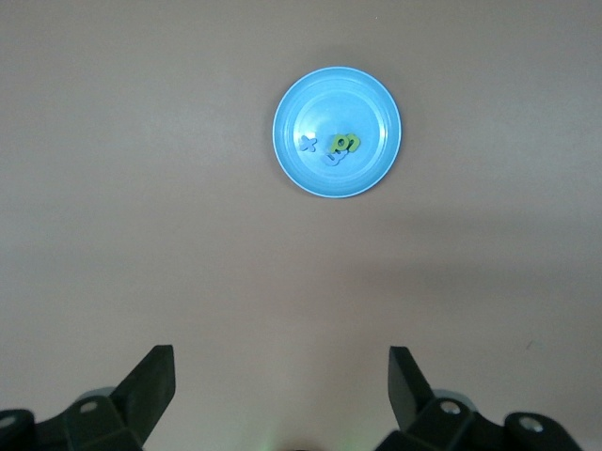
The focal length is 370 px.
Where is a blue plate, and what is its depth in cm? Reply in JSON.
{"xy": [337, 108], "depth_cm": 57.9}
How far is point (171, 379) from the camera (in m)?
0.152
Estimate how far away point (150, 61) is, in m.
0.588
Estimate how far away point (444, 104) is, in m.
0.572
